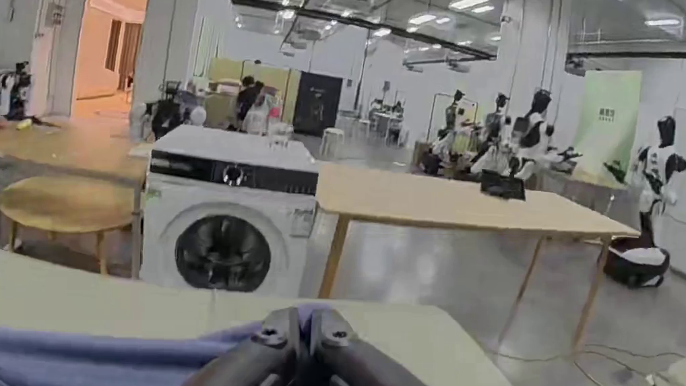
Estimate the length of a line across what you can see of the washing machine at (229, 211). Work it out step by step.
True span ~ 58.3 cm
Endpoints: (145, 201), (312, 222)
Apparent span = sqrt((312 - 145)**2 + (222 - 201)**2) = 168 px
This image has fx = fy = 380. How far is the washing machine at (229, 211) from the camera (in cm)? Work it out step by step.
Distance from the camera = focal length * true span / apparent span = 380 * 58.3 / 168 = 131.9 cm
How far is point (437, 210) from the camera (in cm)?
143.3
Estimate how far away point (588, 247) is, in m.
3.421
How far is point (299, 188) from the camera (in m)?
1.286
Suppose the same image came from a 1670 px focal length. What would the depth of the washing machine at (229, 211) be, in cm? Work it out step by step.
Distance from the camera = focal length * true span / apparent span = 1670 * 58.3 / 168 = 579.5 cm
